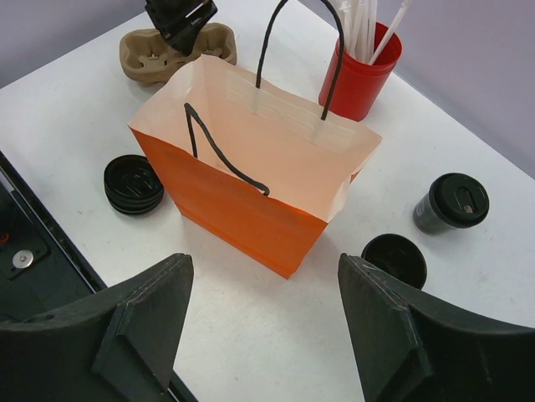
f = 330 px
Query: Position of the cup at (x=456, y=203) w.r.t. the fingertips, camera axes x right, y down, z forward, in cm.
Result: (28.4, -1.4, 33.3)
